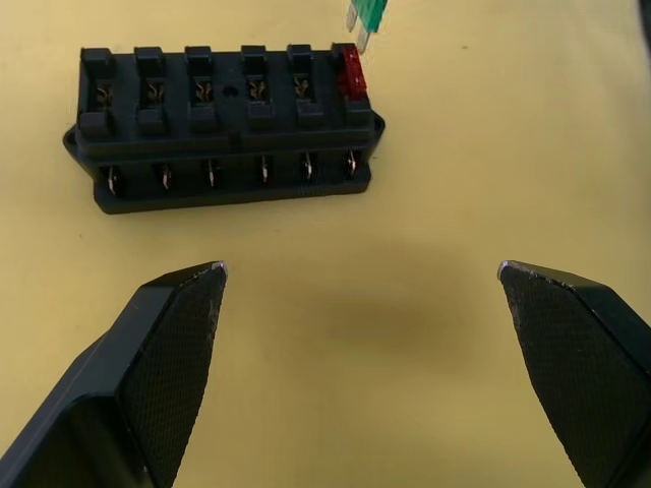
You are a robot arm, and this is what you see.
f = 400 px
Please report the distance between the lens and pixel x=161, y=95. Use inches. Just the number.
5.3
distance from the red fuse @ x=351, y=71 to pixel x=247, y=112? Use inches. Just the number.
1.5
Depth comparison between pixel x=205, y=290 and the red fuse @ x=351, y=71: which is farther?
red fuse @ x=351, y=71
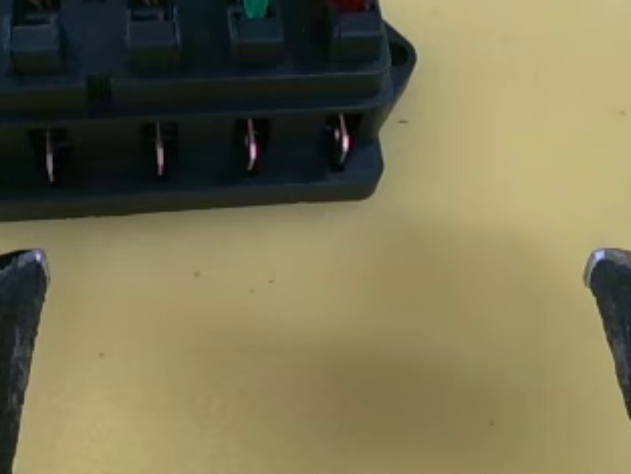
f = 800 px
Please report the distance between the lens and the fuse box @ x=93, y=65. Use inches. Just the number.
4.6
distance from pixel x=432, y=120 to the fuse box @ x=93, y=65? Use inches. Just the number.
2.6
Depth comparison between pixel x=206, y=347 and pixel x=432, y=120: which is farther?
pixel x=432, y=120
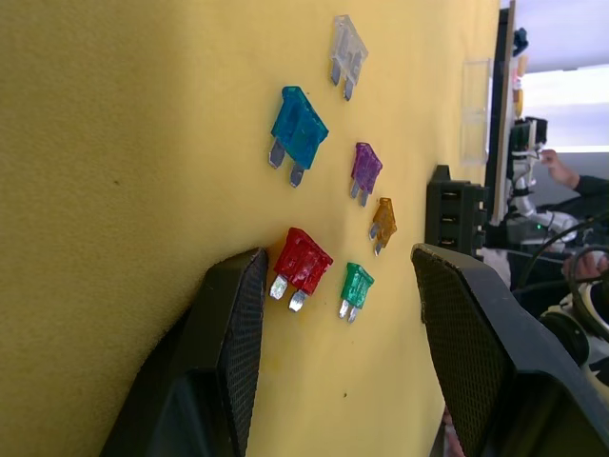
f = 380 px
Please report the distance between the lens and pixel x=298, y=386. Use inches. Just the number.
4.5
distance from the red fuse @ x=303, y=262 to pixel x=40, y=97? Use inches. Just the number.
2.7
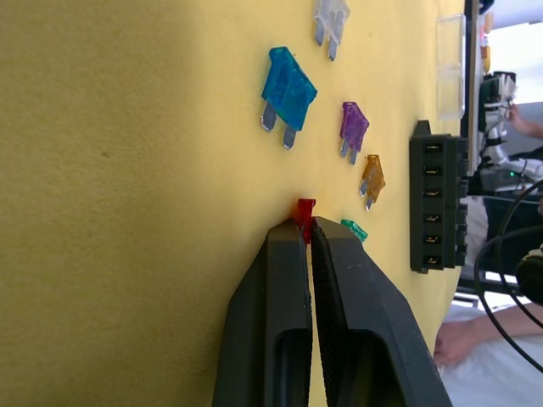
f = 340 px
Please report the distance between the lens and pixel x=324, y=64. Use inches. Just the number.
4.8
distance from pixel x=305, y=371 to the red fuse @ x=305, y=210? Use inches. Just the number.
1.9
